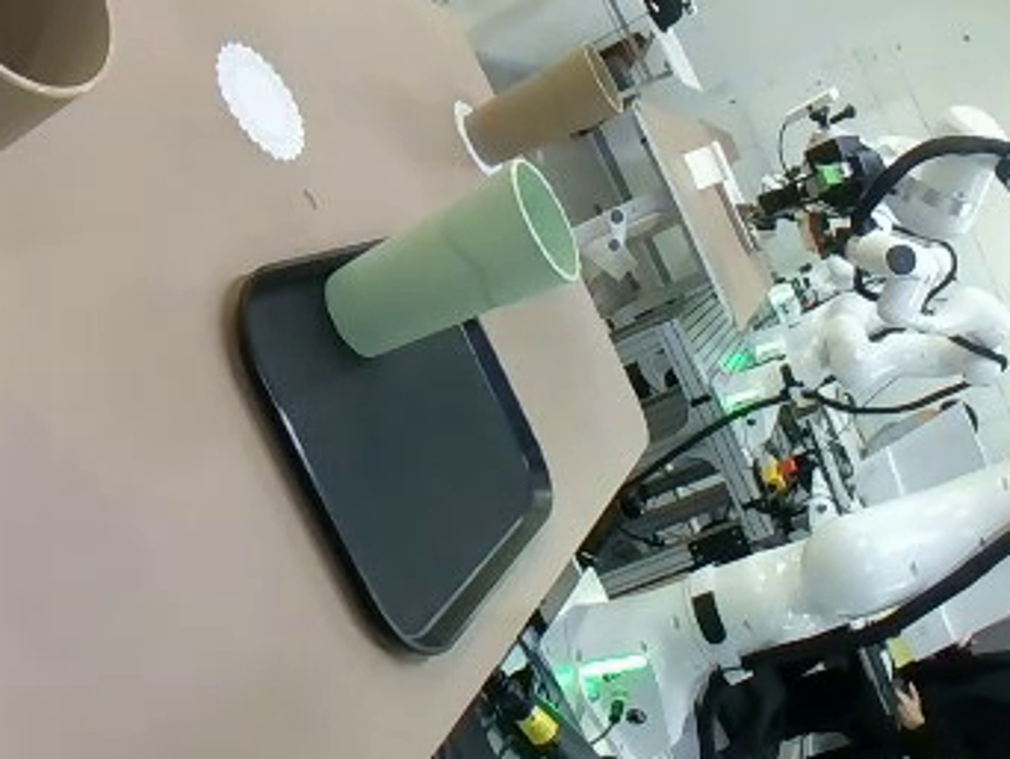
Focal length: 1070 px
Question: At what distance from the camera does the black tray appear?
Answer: Around 0.742 m.

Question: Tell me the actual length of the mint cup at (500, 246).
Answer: Around 0.170 m.

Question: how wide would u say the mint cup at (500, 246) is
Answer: Around 0.068 m.

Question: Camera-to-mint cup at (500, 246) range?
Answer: Around 0.646 m.

